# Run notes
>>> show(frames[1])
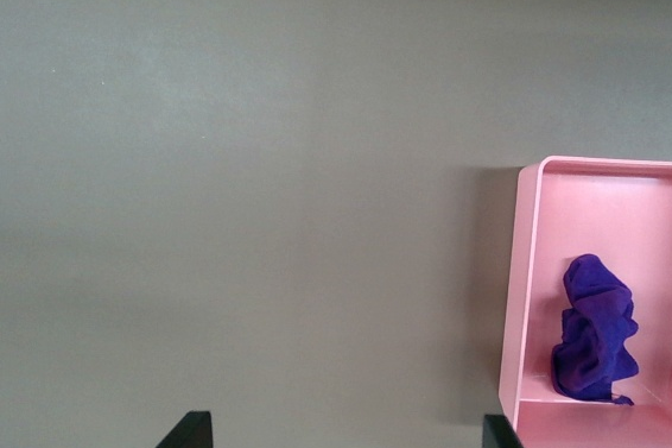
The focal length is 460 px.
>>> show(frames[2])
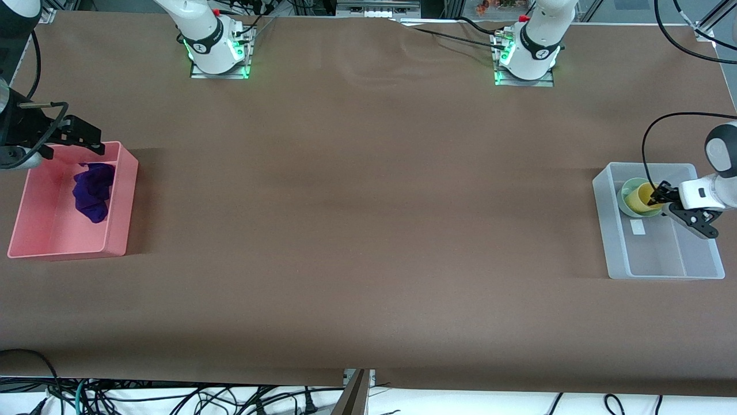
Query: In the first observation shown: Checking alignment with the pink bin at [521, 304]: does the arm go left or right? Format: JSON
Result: {"estimate": "right"}
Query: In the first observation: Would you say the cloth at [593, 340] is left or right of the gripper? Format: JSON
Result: {"estimate": "right"}
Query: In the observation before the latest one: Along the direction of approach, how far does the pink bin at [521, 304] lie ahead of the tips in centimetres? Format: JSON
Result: {"estimate_cm": 33.3}
